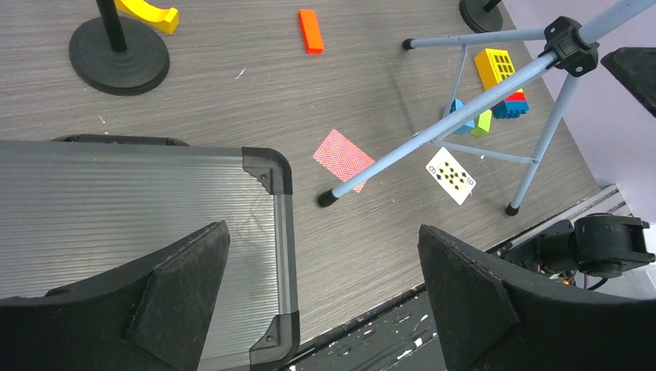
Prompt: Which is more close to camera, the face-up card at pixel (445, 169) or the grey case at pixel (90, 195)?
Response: The grey case.

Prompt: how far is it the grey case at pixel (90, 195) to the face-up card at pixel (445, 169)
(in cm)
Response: 49.7 cm.

